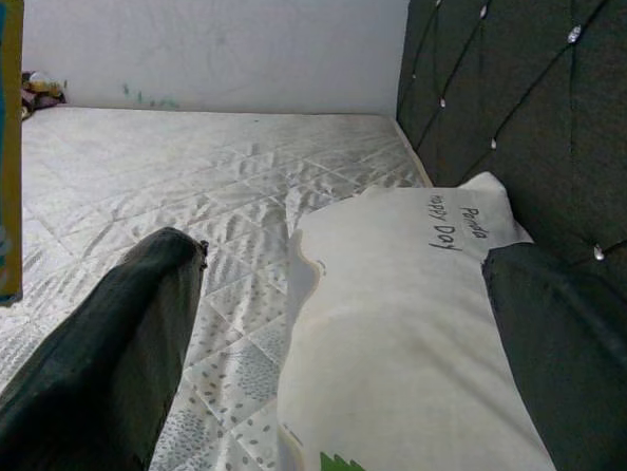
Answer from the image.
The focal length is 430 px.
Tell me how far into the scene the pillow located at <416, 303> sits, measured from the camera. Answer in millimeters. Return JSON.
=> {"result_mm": 386}
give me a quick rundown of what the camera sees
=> A pillow lies on a quilted mattress, next to a padded headboard with shiny studs. Two dark gripper fingers reach in from the left and right, and there's a plain wall at the back. Part of a yellowish object shows at the left edge, with a small colourful item in the far left corner of the bed.
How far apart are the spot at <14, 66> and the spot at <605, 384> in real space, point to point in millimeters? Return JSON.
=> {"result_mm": 285}
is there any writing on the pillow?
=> Yes, there's some printed text near its far end.
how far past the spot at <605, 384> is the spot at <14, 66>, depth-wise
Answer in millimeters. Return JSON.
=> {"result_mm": 165}
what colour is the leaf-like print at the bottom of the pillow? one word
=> Green
